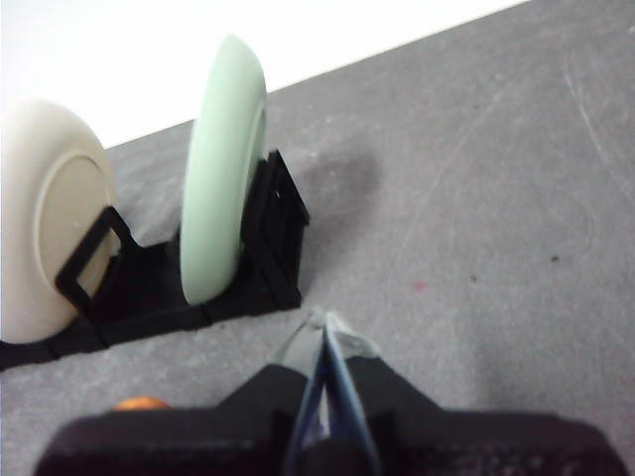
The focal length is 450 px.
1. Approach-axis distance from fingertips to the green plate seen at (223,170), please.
0.139 m
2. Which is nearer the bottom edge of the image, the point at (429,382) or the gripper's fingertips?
The point at (429,382)
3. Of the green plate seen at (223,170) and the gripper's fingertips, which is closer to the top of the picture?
The green plate seen at (223,170)
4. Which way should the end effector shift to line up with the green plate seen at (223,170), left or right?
Left
